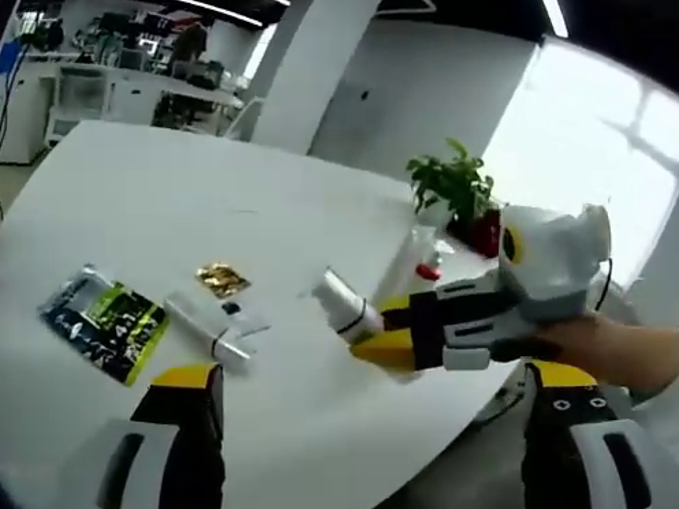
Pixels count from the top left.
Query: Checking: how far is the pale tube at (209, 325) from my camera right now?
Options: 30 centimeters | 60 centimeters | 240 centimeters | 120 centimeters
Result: 30 centimeters
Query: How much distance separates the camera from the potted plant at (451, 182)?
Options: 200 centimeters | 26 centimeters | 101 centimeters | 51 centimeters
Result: 101 centimeters
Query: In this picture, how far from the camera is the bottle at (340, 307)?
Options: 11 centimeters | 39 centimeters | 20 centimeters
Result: 20 centimeters
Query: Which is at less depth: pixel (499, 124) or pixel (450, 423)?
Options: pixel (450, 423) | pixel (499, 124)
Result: pixel (450, 423)
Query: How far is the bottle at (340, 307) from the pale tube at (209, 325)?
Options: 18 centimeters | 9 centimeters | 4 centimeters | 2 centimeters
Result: 18 centimeters
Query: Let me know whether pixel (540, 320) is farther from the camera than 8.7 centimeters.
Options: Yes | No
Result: Yes
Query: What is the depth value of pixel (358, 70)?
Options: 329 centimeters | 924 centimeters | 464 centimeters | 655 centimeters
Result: 329 centimeters
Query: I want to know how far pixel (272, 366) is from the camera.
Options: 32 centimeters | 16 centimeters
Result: 32 centimeters
